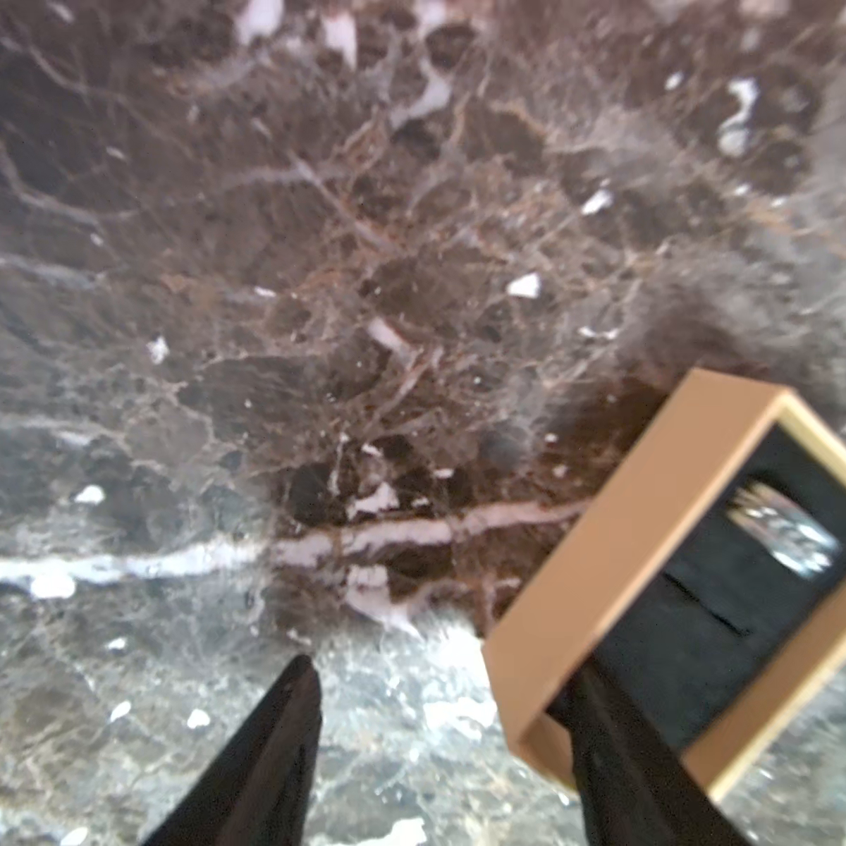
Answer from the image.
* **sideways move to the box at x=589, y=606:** Right 2.8 centimeters.
